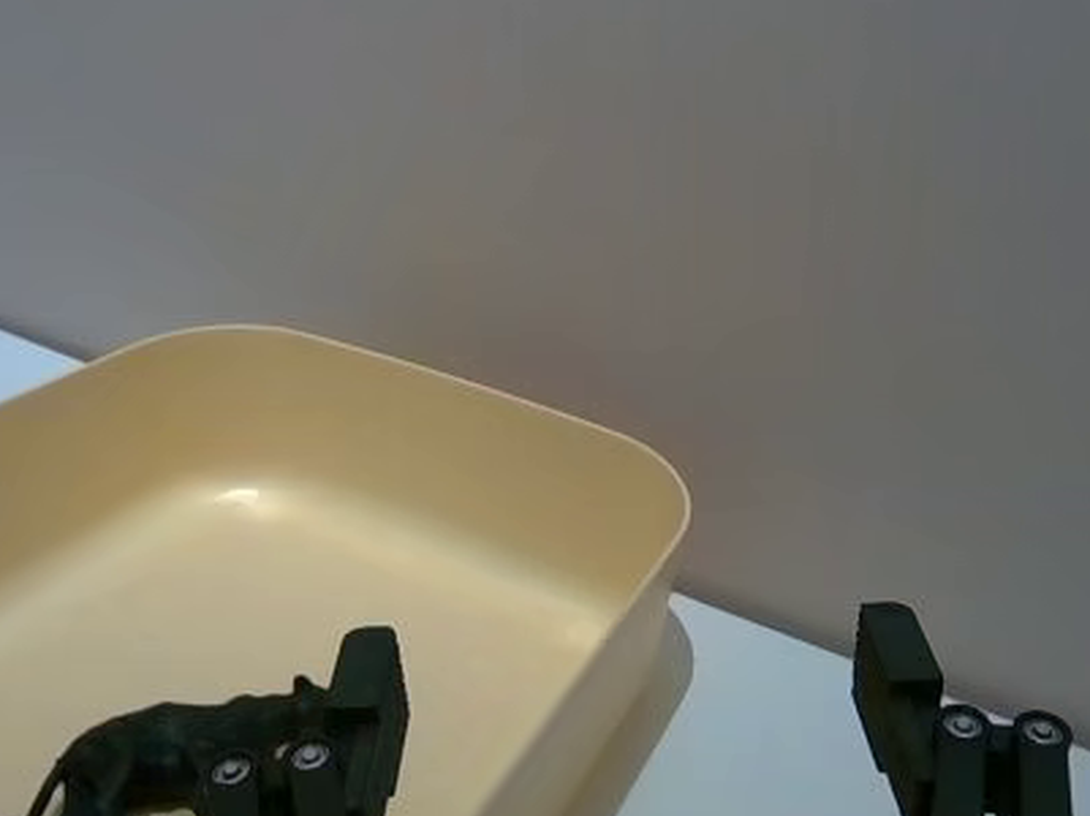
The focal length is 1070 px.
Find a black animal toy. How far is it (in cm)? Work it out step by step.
Location: (145, 760)
Edges: (117, 719), (174, 806)
Apparent size = √((174 − 117)² + (806 − 719)²) = 104 px
Real size ≈ 3.3 cm
Distance = focal length × real size / apparent size = 1070 × 3.3 / 104 = 34.0 cm
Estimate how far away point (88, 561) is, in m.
0.43
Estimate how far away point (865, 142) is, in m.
0.36
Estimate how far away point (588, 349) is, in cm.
44.2
